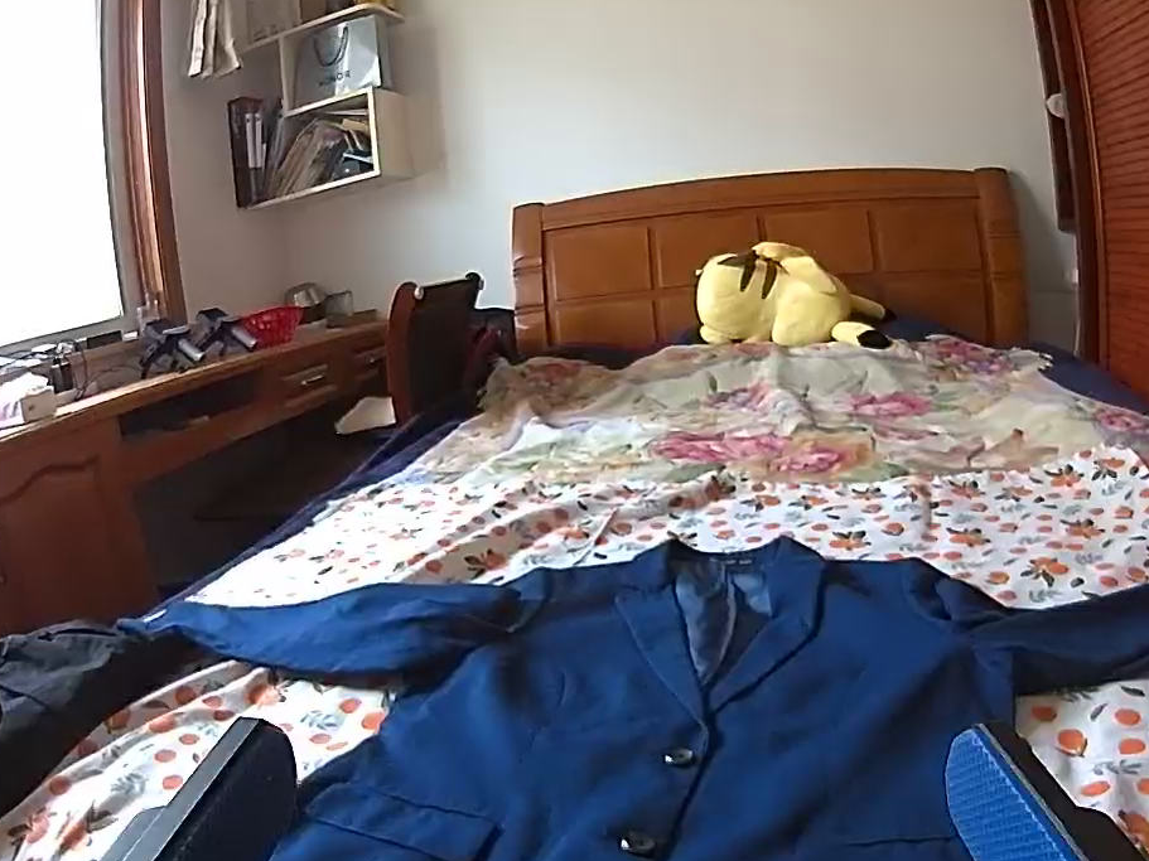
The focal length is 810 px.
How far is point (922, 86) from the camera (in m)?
1.80
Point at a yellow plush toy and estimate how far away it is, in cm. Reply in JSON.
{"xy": [763, 295], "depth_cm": 191.1}
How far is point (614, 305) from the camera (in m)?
2.12
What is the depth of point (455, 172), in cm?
209.9
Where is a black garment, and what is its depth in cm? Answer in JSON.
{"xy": [62, 677], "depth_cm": 47.8}
